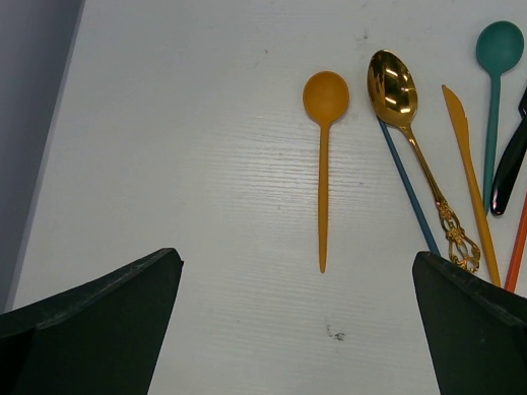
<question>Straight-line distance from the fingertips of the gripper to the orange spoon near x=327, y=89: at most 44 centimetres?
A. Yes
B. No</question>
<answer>A.</answer>
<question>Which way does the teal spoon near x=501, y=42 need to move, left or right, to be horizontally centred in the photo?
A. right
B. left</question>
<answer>B.</answer>
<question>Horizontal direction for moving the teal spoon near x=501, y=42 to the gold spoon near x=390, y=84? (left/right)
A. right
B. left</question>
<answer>B.</answer>
